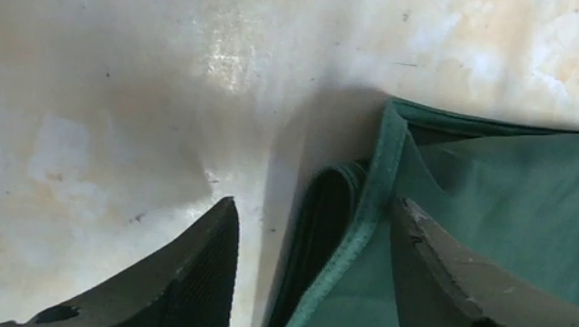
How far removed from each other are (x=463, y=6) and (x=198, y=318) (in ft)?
0.454

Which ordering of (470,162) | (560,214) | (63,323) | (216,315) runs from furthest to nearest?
(560,214) → (470,162) → (216,315) → (63,323)

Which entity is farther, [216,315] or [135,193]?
[135,193]

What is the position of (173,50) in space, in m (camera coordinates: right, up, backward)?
(-0.029, 0.029, -0.139)

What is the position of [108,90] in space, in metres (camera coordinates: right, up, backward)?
(-0.044, 0.018, -0.135)

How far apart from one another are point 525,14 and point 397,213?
0.363ft

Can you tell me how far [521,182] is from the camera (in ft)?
0.730

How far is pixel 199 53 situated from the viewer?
143 millimetres

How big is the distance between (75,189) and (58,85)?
0.027 meters

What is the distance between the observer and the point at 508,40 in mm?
198

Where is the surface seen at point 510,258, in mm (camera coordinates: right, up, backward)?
(102, -44, -245)

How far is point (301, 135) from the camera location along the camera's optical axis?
168 mm

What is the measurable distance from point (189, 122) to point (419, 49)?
0.081 metres

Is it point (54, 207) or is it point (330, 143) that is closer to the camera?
point (54, 207)

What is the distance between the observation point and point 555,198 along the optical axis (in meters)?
0.243

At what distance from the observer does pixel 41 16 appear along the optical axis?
12.2 cm

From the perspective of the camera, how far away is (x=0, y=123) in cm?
12.6

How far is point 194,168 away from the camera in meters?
0.154

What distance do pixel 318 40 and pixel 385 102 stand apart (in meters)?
0.035

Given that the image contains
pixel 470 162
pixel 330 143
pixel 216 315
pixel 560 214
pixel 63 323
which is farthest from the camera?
pixel 560 214

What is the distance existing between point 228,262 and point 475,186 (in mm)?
116

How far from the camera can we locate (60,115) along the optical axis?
132 mm

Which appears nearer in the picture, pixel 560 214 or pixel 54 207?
pixel 54 207
